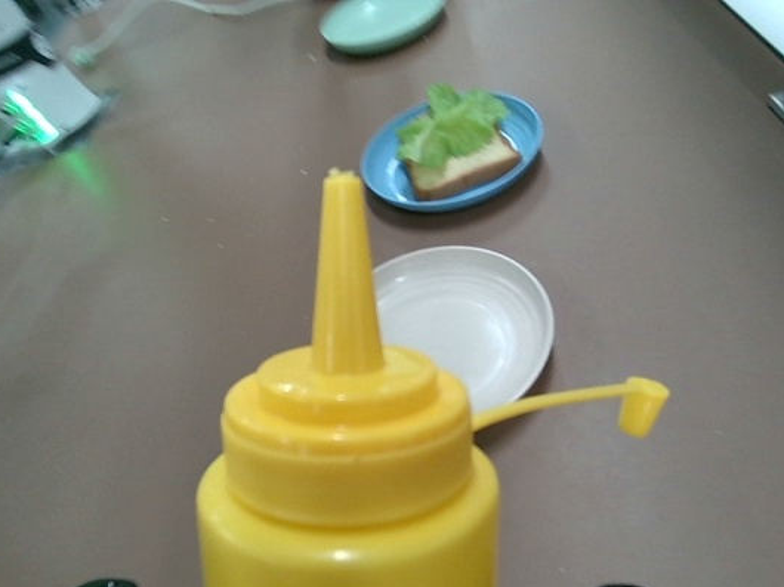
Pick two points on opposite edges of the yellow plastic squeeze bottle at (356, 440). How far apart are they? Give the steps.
True size: about 3.8 cm
Edges: (224, 440), (472, 440)
Size in pixels = 472 - 224 = 248 px
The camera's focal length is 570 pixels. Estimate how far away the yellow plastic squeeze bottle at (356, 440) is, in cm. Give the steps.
Depth = focal length * true size / size in pixels = 570 * 3.8 / 248 = 8.7 cm
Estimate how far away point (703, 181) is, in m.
0.53
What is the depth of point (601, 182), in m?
0.56
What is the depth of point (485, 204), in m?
0.59
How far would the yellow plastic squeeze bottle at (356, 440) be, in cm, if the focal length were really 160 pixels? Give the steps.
Depth = focal length * true size / size in pixels = 160 * 3.8 / 248 = 2.5 cm
